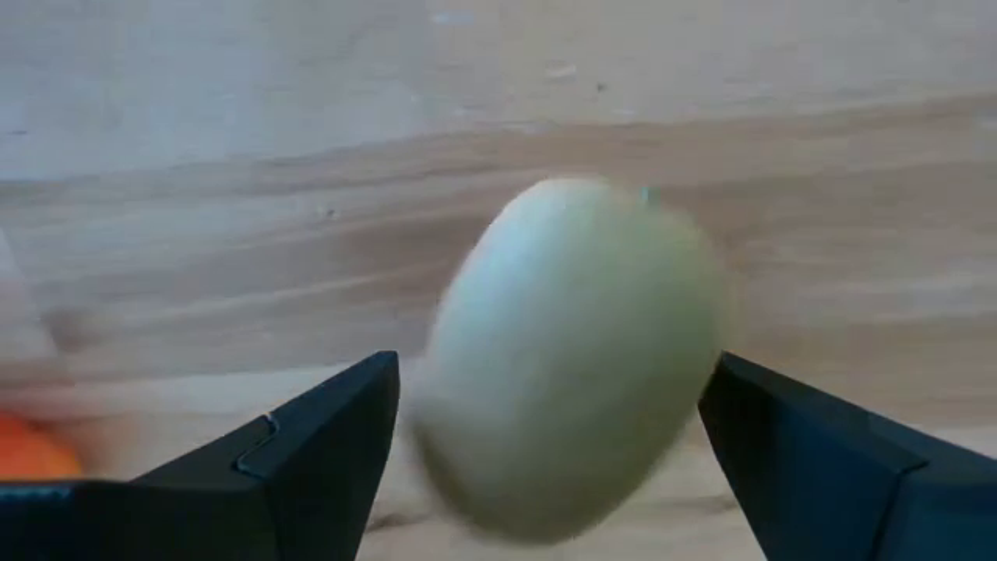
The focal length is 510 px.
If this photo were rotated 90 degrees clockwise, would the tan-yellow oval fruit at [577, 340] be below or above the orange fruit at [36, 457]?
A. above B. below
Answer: B.
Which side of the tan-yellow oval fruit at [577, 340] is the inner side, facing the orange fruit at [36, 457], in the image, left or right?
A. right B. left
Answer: B.
